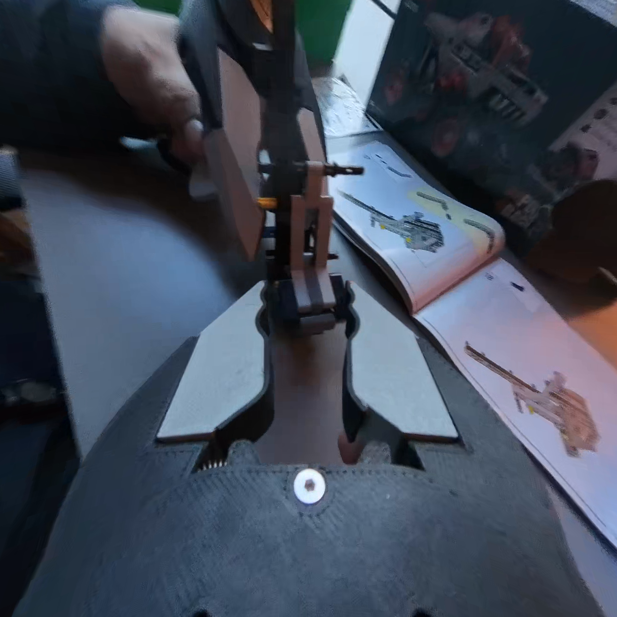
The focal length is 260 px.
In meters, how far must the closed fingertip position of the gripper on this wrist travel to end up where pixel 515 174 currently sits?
0.232

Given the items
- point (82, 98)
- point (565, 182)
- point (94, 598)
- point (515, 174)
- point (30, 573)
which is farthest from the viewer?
point (515, 174)

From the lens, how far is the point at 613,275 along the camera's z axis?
0.862 feet

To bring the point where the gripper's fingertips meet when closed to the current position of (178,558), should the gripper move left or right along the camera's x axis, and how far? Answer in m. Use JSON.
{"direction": "left", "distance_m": 0.020}

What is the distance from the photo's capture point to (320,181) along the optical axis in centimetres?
13.0

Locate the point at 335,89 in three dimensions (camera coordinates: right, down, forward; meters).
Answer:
(0.035, -0.290, 0.342)

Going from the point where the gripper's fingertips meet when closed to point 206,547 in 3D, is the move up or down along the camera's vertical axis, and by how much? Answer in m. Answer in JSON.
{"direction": "down", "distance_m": 0.053}

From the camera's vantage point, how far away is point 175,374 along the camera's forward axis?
78 mm

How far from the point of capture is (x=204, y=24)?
120mm

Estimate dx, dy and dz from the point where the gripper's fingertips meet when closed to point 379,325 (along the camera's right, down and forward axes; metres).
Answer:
(0.028, 0.021, -0.053)

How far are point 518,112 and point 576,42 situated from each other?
43 millimetres

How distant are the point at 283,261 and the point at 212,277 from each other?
0.248 ft

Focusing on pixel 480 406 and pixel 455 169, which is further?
pixel 455 169

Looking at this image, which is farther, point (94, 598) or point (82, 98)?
point (82, 98)

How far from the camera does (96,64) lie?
0.165 metres

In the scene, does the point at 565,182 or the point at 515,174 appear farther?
the point at 515,174

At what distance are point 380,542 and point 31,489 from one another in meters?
0.238

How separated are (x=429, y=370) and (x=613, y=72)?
0.253m

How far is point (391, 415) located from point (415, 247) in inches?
7.34

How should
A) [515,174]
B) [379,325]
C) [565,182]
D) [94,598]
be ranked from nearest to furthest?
[94,598]
[379,325]
[565,182]
[515,174]

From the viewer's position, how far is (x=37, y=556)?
155 millimetres

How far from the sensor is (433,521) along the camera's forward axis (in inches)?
1.79

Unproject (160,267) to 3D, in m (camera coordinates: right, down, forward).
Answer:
(-0.113, -0.031, 0.198)

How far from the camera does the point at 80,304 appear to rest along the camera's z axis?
17.6 cm

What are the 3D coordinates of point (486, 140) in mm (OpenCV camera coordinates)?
(165, -156, 240)

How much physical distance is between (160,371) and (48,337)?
8.35 inches

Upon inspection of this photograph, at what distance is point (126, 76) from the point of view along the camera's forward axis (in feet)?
0.529
